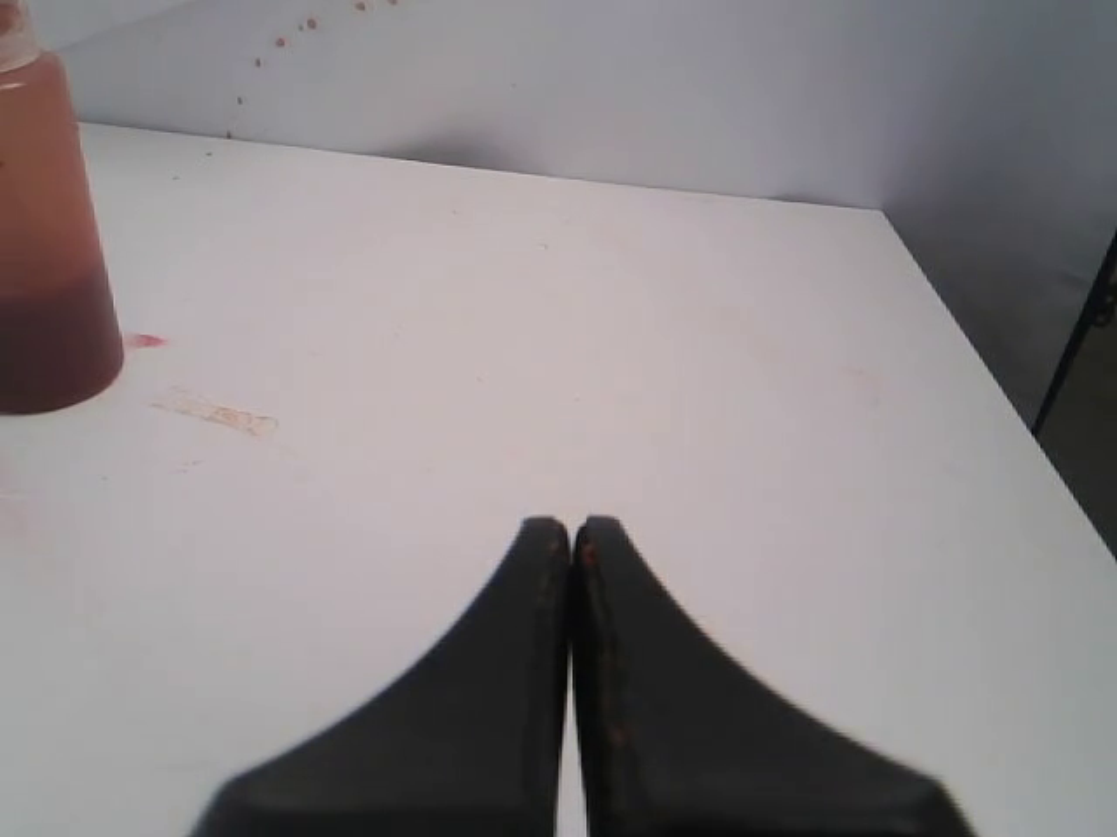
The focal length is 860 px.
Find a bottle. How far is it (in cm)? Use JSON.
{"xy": [44, 262], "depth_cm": 37.0}
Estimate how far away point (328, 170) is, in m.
0.676
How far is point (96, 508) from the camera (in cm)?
35.6
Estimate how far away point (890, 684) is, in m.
0.321
